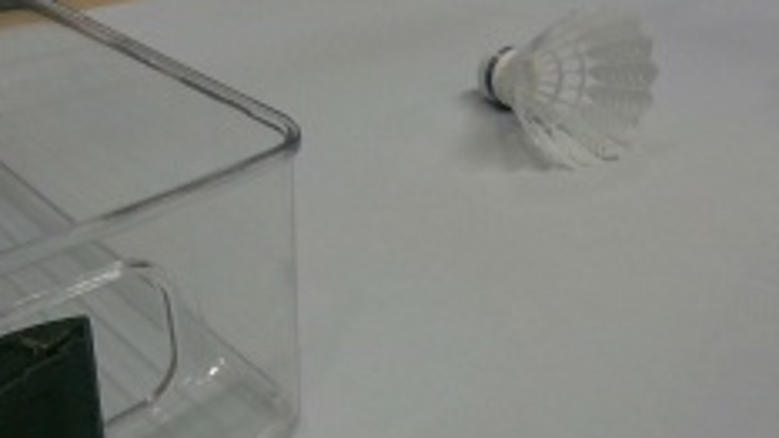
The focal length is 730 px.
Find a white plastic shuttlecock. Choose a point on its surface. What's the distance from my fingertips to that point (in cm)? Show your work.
Where the fingertips would meet: pixel (457, 362), depth ≈ 11.2 cm
White plastic shuttlecock: pixel (570, 78), depth ≈ 30.4 cm
Forward = object depth - fingertip depth = 30.4 - 11.2 = 19.2 cm
Right of the fingertips ≈ 6.6 cm
Down from the fingertips ≈ -10.8 cm
Distance = √(forward² + right² + down²) = √(19.2² + 6.6² + (-10.8)²) = 23.0 cm
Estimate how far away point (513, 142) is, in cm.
31.0
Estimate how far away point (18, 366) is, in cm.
7.7
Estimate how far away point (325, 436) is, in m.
0.18
